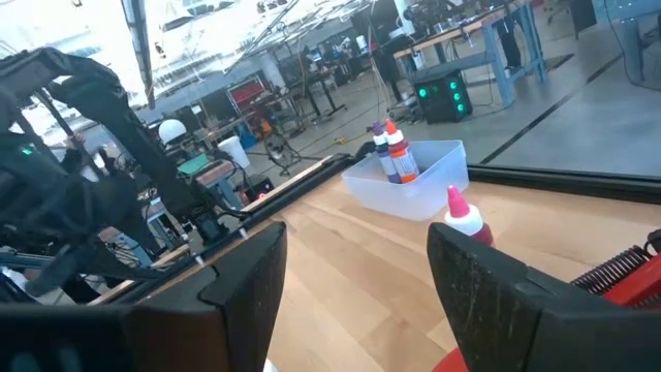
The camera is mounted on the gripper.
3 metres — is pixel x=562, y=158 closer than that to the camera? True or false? True.
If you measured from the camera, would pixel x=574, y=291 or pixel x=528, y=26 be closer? Pixel x=574, y=291.
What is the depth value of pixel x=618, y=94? Roughly 2.48 metres.
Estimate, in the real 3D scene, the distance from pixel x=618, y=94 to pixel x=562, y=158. Roughly 0.97 metres.
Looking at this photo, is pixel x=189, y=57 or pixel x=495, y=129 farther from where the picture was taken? Pixel x=189, y=57.
